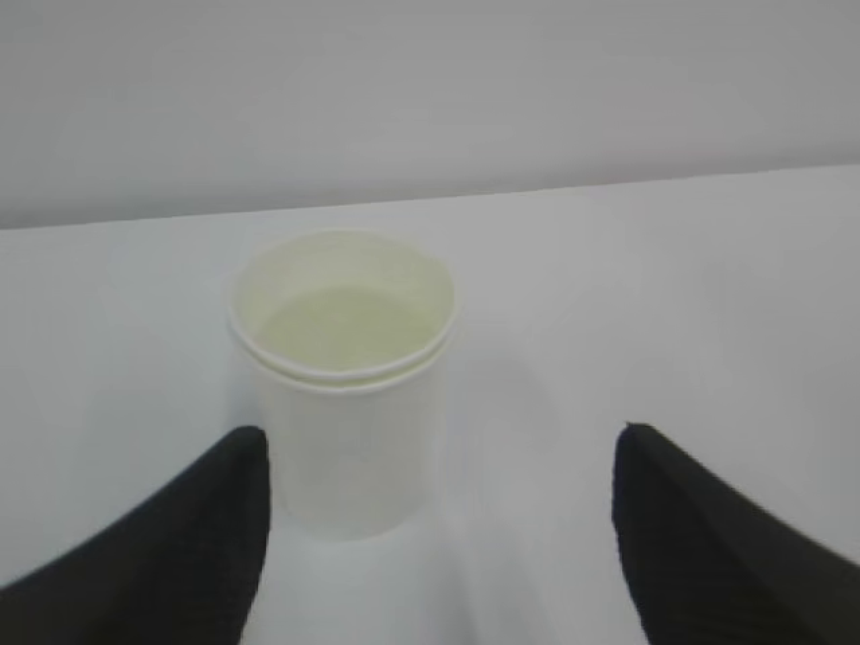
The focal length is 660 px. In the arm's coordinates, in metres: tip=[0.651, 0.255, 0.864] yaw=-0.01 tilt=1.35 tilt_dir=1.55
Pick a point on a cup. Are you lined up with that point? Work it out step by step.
Cup: at (343, 383)
Where the gripper would land if lowered straight down: below the picture
Offset right in the picture ~ -0.024 m
Offset up in the picture ~ 0.049 m
Picture right, in the arm's axes = (cos(yaw), sin(yaw)) = (cos(-0.01), sin(-0.01)) = (1.000, -0.010)
Picture up, in the arm's axes = (-sin(yaw), cos(yaw)) = (0.010, 1.000)
Move = offset right * picture right + offset up * picture up = -0.024 * (1.000, -0.010) + 0.049 * (0.010, 1.000) = (-0.024, 0.049) m
Goal = tip + move = (0.651, 0.255) + (-0.024, 0.049) = (0.627, 0.304) m
Distance to move = sqrt((-0.024)**2 + 0.049**2) = 0.055 m
Lined up (within 0.02 m)? 0.055 >= 0.02, so no
